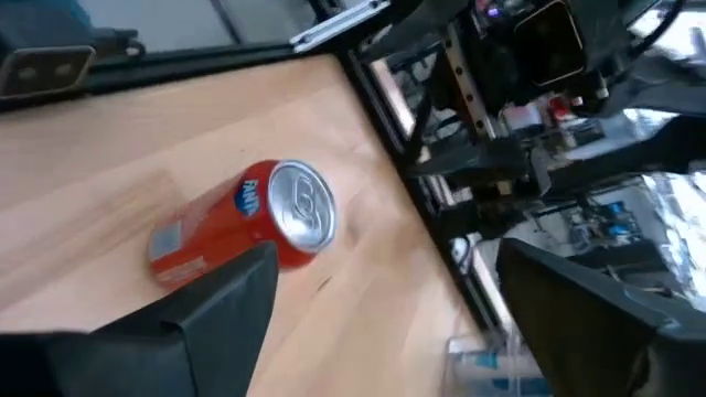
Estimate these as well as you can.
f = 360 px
For this image, determine the depth of the surface at (38, 268). Give it in inches. Just the number.
=> 7.5
How far is the surface at (185, 152) from me, looking through this camera? Give it in inches. Just the number.
=> 11.3
So how much further back is the surface at (300, 103) than the surface at (300, 308), then? Give it in inches. Just the number.
=> 4.2
What depth does the camera see the surface at (472, 169) at? Give it in inches. Just the number.
=> 9.3
